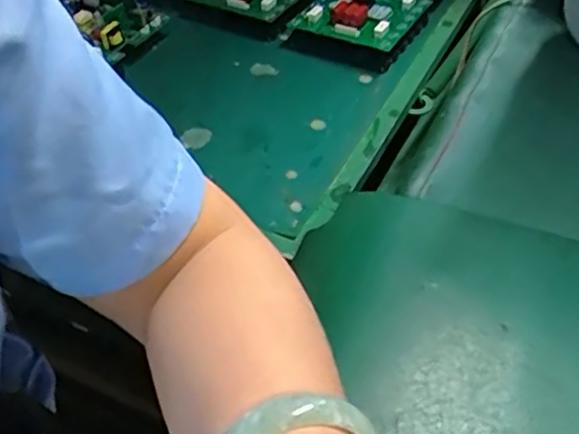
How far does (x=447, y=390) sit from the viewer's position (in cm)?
32.4

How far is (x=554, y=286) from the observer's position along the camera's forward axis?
1.217ft

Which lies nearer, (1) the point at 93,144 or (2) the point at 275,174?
(1) the point at 93,144

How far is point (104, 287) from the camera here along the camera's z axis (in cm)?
31.9

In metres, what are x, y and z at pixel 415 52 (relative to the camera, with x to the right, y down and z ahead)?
(0.139, -0.182, 0.738)

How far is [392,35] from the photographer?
0.70 m

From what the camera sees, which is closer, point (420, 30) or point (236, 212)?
point (236, 212)

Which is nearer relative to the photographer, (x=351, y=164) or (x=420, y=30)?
(x=351, y=164)

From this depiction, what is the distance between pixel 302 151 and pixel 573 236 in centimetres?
27.9

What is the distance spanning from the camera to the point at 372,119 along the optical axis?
64.0 cm

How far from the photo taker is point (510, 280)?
14.78 inches

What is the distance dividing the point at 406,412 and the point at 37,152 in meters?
0.20

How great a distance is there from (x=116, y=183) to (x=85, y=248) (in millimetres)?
33

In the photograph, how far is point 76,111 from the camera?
277mm

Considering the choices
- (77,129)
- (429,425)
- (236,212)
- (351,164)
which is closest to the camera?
(77,129)

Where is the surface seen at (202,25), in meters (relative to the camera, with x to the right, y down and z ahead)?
(-0.099, -0.219, 0.757)

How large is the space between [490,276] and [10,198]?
0.25m

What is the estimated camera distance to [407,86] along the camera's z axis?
692mm

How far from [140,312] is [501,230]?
0.21 meters

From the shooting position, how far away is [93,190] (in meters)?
0.29

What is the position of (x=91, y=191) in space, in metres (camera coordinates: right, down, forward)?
(-0.085, -0.011, 0.287)

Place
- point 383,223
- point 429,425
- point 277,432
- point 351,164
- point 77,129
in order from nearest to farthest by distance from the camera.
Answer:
point 277,432 < point 77,129 < point 429,425 < point 383,223 < point 351,164

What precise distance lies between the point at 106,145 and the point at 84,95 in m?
0.02
